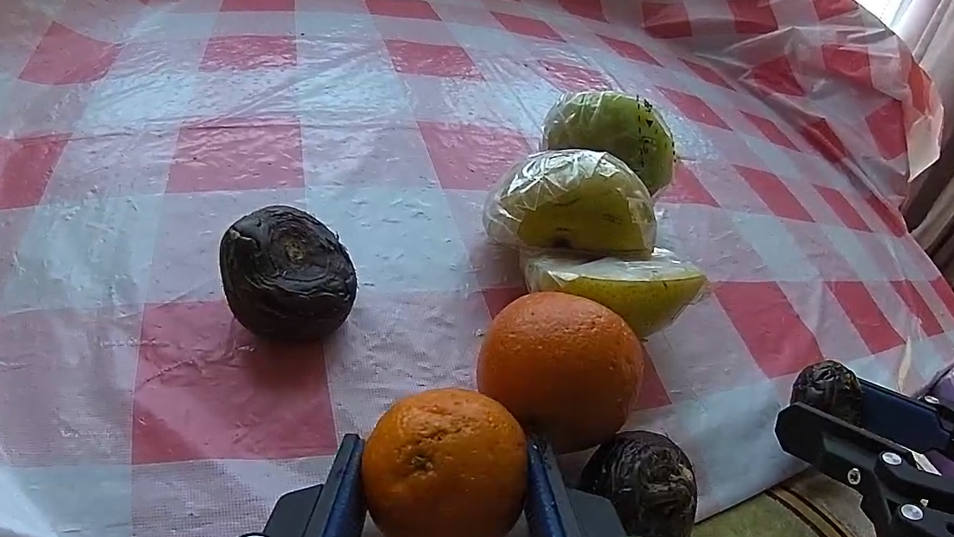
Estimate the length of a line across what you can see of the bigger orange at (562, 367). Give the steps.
Real size ≈ 4.3 cm
Opposite edges: (493, 318), (629, 415)
Apparent size = √((629 − 493)² + (415 − 318)²) = 167 px
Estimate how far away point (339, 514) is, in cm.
8.9
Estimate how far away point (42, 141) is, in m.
0.186
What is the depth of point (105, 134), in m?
0.198
